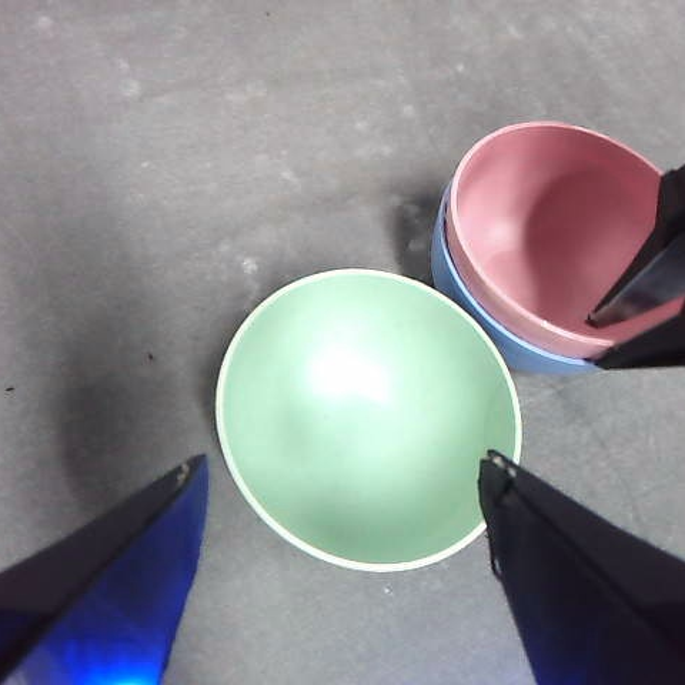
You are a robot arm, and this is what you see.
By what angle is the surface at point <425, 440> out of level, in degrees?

47 deg

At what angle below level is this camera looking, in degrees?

63 deg

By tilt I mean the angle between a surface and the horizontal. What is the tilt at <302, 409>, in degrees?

18 deg

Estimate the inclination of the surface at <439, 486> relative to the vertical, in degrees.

36 deg

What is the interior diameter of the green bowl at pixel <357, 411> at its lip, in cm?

13.9 centimeters

